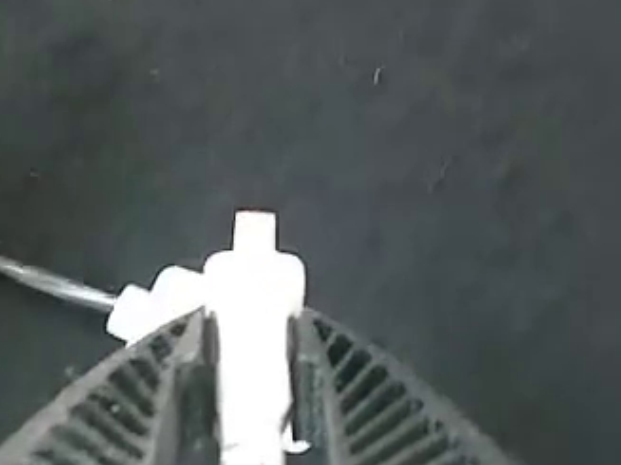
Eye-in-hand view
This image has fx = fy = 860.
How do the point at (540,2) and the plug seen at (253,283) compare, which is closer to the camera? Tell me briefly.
The plug seen at (253,283).
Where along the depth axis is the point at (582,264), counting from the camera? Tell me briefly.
Roughly 228 mm from the viewpoint.
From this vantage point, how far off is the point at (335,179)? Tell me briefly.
About 229 mm.
